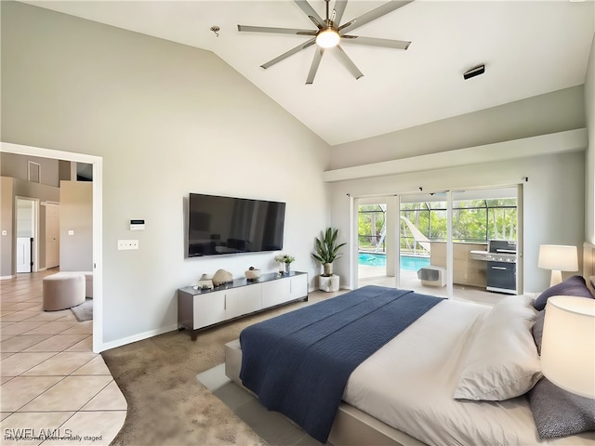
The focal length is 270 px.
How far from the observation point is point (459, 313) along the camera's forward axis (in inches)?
107

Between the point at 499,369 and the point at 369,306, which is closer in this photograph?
the point at 499,369

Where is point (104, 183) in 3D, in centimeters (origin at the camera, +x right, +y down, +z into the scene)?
(-228, -47, 319)

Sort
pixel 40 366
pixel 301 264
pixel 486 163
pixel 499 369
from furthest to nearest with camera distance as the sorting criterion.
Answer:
pixel 301 264 → pixel 486 163 → pixel 40 366 → pixel 499 369

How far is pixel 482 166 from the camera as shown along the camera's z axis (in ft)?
14.2

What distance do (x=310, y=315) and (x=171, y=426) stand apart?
1.36m

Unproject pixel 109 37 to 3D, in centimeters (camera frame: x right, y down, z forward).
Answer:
(-225, -222, 322)

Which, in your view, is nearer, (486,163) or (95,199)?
(95,199)

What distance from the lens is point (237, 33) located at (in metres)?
3.65

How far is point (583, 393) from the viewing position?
3.21 feet

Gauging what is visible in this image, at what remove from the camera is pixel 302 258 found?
18.8ft

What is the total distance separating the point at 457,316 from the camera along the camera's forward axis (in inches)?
104

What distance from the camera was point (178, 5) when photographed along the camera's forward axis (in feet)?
10.2

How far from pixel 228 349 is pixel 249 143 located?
3391 mm

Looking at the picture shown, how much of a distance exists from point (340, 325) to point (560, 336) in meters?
1.49

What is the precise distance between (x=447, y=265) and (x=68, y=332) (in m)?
5.88

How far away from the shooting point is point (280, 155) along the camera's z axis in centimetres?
525

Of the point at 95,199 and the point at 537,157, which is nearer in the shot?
the point at 95,199

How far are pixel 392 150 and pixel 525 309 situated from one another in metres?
3.82

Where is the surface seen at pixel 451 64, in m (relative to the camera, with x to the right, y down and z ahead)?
(2.05, -2.11, 3.59)

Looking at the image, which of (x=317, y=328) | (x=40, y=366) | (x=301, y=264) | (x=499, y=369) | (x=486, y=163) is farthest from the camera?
(x=301, y=264)

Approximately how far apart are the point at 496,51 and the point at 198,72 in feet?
13.0

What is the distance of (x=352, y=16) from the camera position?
10.5 feet
